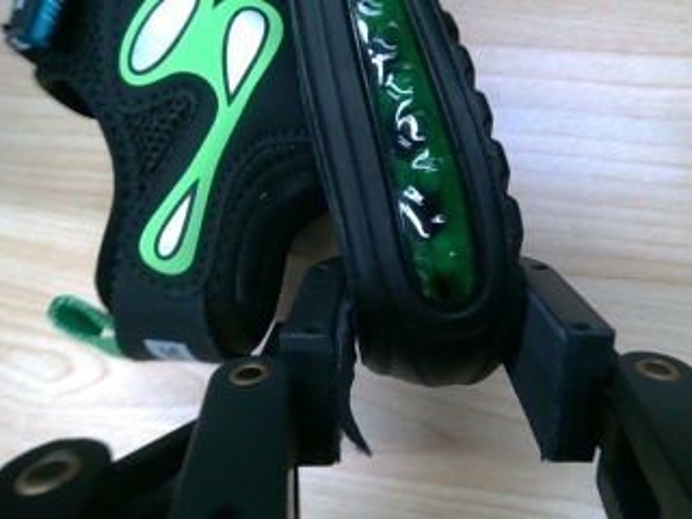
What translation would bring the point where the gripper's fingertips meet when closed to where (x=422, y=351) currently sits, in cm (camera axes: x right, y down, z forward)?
(-0.6, 1.0, -2.9)

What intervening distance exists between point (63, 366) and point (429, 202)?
0.150 m

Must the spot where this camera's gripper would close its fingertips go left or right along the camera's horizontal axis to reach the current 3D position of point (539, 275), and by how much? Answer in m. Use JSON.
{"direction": "right", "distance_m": 0.018}

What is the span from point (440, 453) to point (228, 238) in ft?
0.300

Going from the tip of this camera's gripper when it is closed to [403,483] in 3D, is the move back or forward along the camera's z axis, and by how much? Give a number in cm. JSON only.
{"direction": "forward", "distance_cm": 2.9}

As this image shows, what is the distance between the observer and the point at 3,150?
188 millimetres

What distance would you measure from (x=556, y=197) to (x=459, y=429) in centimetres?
7.8

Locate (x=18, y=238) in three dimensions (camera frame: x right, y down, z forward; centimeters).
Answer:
(-11.8, -0.7, 18.1)

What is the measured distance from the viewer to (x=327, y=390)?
0.073 metres

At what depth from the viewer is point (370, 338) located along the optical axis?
84 millimetres

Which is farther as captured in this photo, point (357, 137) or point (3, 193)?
point (3, 193)

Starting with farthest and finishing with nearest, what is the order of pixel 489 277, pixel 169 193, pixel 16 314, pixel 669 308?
pixel 16 314
pixel 669 308
pixel 169 193
pixel 489 277

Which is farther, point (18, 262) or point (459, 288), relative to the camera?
point (18, 262)

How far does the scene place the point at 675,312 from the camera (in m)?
0.131

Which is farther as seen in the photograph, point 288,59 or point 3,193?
point 3,193

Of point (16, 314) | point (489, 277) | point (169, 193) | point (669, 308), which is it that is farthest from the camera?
point (16, 314)

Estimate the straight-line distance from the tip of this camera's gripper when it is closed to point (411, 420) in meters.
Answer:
0.053

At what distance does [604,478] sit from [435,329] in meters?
0.034

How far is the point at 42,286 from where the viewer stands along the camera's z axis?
176 millimetres

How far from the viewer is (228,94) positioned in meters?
0.097

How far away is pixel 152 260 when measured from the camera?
3.92 inches

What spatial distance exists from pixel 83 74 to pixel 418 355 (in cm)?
9.6

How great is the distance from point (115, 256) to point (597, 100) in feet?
0.476

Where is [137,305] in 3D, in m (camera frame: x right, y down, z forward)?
(-0.043, 0.010, 0.101)

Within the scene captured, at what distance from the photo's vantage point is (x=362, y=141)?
0.079m

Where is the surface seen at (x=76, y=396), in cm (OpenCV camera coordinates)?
(-9.0, 4.6, 16.7)

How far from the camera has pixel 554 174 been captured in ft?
0.473
